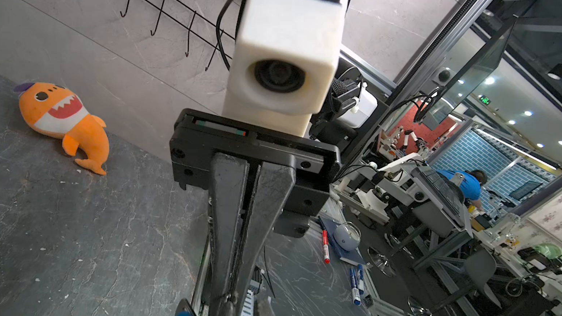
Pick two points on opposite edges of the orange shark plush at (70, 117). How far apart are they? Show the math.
Actual size ~ 9.2 cm
Edges: (55, 137), (81, 103)
Size in the image = sqrt((81 - 55)**2 + (137 - 103)**2) = 43 px
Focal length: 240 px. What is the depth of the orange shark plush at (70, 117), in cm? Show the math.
Distance = focal length * actual size / size in the image = 240 * 9.2 / 43 = 51.3 cm
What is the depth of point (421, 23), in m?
0.583
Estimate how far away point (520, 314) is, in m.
0.614
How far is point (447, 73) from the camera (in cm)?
58.6
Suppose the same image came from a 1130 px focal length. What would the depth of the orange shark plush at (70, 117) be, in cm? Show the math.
Distance = focal length * actual size / size in the image = 1130 * 9.2 / 43 = 241.8 cm
